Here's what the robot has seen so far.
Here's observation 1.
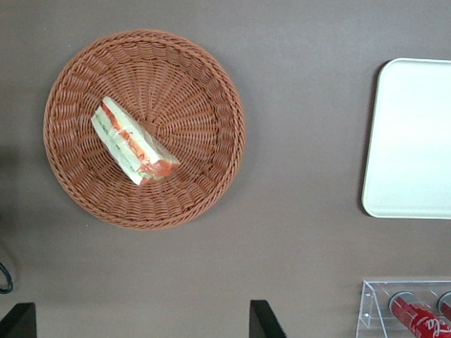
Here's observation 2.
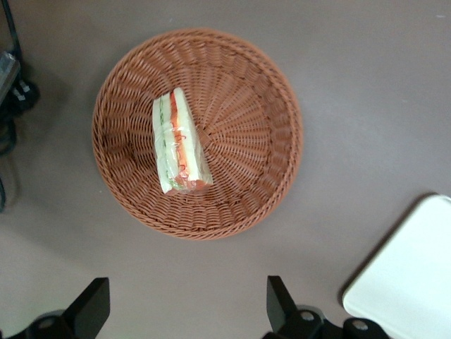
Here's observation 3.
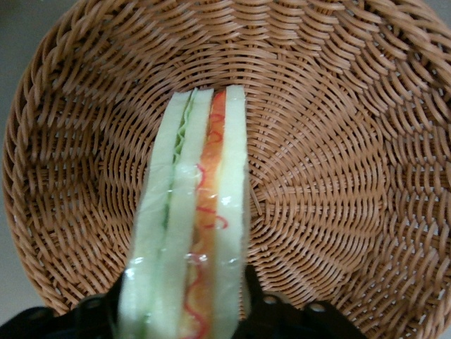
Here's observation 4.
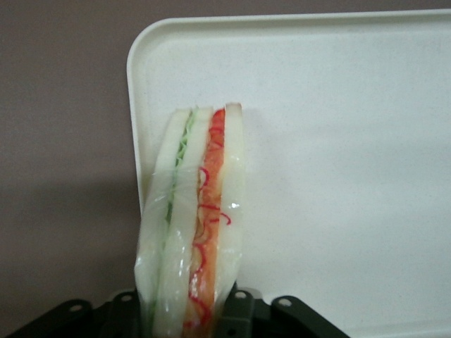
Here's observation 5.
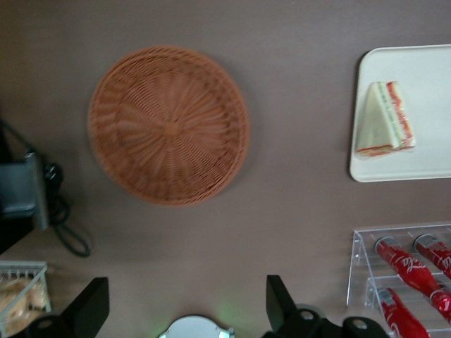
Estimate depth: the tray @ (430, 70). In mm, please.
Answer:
519 millimetres
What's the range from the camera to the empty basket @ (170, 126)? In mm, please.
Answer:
537 millimetres
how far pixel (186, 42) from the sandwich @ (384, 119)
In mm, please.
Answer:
385 millimetres
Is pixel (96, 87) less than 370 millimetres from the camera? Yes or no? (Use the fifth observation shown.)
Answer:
no
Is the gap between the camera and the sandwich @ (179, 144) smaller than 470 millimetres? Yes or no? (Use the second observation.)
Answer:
yes
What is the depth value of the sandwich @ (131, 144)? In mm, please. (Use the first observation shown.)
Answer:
482 millimetres
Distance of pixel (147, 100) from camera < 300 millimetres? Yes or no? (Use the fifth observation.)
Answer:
no
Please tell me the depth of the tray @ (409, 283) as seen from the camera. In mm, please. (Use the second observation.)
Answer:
486 millimetres
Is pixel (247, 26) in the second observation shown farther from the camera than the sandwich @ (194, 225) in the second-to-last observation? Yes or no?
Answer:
yes
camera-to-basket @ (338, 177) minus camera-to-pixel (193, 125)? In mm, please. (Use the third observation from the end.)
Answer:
43 millimetres
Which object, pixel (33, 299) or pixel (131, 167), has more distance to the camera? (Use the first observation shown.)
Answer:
pixel (33, 299)
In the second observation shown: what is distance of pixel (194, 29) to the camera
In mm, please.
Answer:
348 millimetres
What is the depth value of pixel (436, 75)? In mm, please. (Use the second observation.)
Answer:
402 millimetres
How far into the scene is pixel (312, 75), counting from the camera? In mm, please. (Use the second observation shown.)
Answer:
403 millimetres
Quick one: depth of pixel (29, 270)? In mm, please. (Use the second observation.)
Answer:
490 millimetres
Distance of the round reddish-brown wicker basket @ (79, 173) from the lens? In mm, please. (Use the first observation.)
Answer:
554 millimetres
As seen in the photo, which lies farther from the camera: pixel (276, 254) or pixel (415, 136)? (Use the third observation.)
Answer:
pixel (276, 254)
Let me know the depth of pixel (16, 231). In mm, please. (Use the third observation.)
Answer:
174 millimetres
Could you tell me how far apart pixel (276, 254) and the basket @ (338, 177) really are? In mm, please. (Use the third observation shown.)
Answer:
73 millimetres
